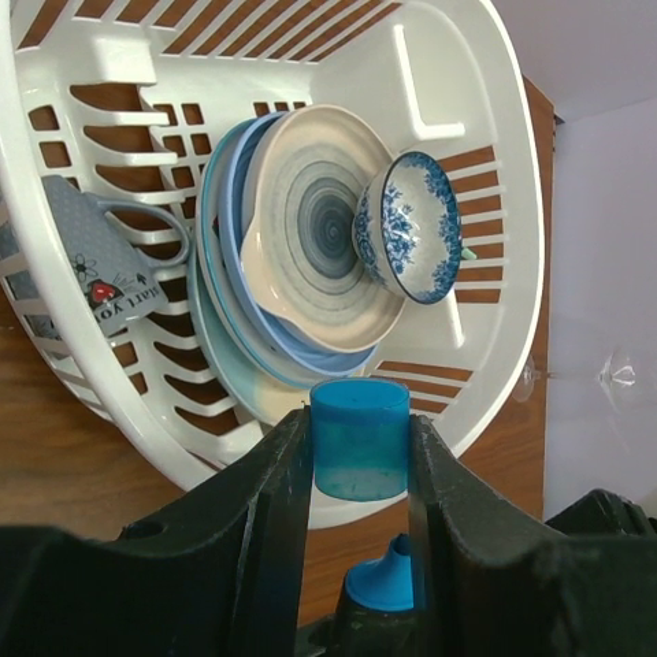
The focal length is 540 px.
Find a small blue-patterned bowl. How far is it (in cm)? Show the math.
Location: (405, 225)
Edge pixels: (407, 152), (407, 296)
Span in pixels = 296 - 152 = 144 px
Actual span ≈ 11.3 cm
Depth = focal length × actual span / span in pixels = 540 × 11.3 / 144 = 42.4 cm
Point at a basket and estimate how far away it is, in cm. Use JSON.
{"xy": [108, 95], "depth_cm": 34.4}
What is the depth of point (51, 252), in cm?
18.3
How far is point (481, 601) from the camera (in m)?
0.049
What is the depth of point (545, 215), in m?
0.858
